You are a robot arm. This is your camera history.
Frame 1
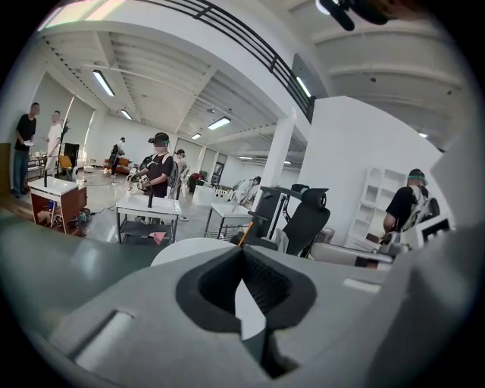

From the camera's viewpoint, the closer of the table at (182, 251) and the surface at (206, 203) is the table at (182, 251).
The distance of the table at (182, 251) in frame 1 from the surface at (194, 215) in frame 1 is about 2.79 m.
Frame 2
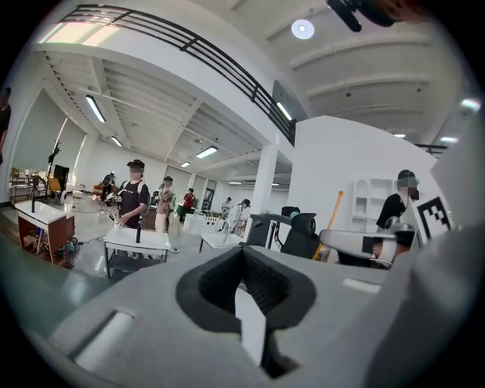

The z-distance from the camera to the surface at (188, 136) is 2.86 m.
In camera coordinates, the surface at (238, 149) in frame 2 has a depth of 3.20 m.
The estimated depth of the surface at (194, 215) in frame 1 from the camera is 3.00 m.
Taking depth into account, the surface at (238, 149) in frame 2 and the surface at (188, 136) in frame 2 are 1.47 m apart.
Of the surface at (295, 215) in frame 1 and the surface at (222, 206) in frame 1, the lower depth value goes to the surface at (295, 215) in frame 1.
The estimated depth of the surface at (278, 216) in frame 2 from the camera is 1.23 m.
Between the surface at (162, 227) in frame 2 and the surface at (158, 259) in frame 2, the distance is 1.45 m.
